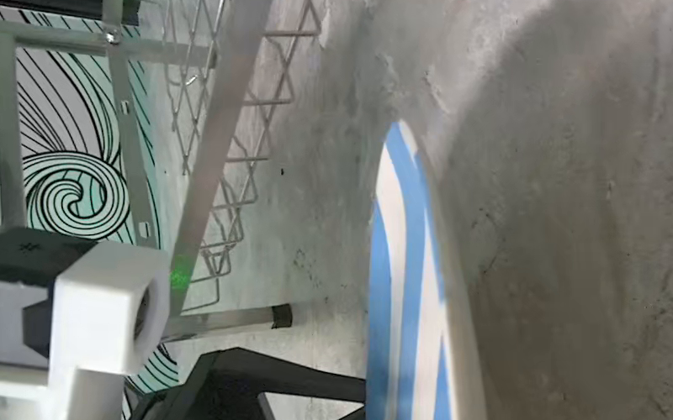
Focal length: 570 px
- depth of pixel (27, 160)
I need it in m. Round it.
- I'd say 0.86 metres.
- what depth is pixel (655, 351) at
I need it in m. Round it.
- About 0.14 metres.
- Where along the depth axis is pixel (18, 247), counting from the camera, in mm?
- Estimated at 194 millimetres.
